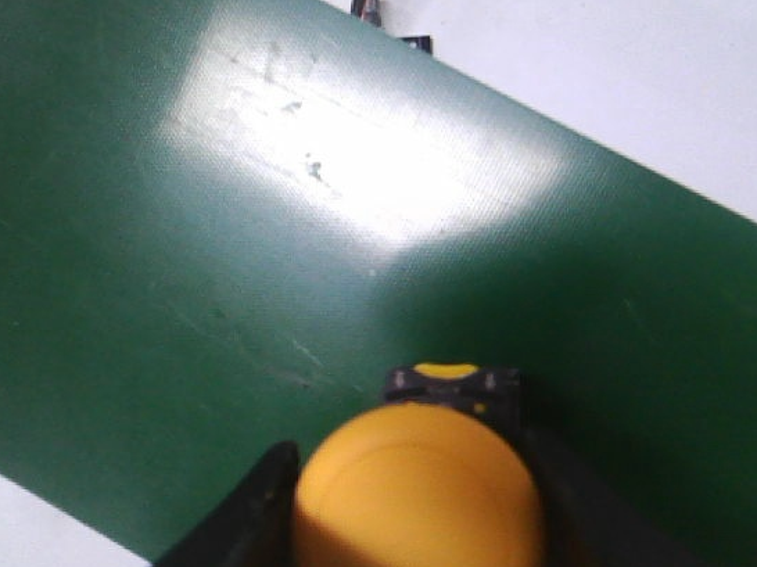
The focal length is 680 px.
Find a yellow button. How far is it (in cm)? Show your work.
Location: (418, 516)
Opposite edges: (294, 527), (542, 527)
Size in the image = 542 − 294 = 248 px
Actual size ≈ 3.3 cm
Distance from the camera = focal length × actual size / size in the image = 680 × 3.3 / 248 = 9.0 cm
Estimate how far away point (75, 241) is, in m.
0.18
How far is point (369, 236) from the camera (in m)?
0.17
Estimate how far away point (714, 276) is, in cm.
16.4
